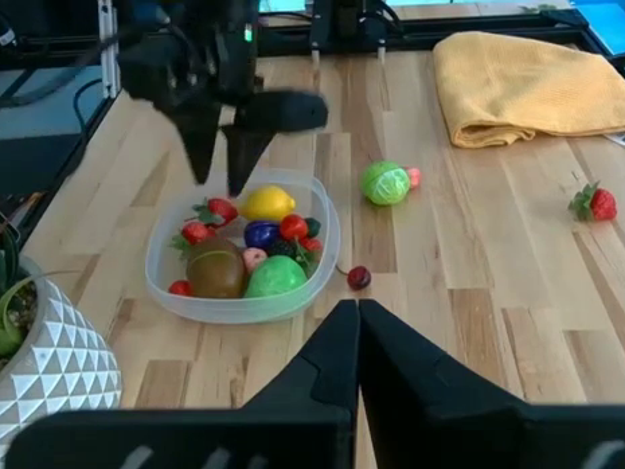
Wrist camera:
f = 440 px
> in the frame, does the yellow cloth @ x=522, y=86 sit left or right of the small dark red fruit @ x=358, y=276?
right
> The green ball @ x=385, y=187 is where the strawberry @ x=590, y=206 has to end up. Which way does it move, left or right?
left
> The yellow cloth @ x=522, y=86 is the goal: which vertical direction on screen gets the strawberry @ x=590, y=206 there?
up
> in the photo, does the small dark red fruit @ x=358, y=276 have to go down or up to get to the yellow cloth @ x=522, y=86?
up
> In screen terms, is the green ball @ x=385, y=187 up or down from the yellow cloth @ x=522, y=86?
down
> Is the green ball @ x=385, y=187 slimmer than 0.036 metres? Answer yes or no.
No
